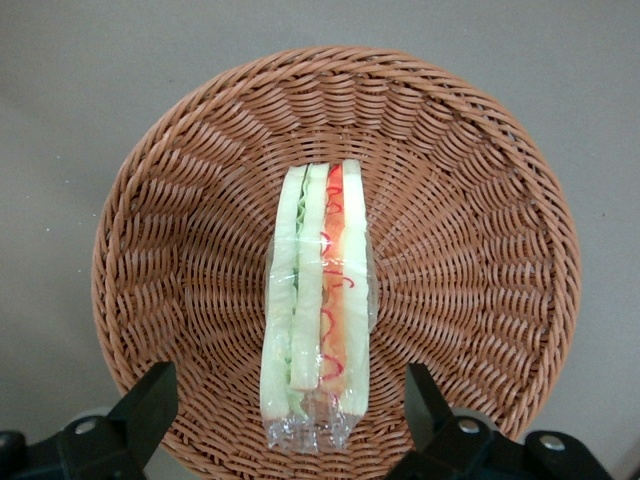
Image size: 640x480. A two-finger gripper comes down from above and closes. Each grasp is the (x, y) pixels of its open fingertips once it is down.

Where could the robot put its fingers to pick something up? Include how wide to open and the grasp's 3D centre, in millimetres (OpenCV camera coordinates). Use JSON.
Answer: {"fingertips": [[225, 308], [407, 319]], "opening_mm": 89, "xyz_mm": [-3, 34, 189]}

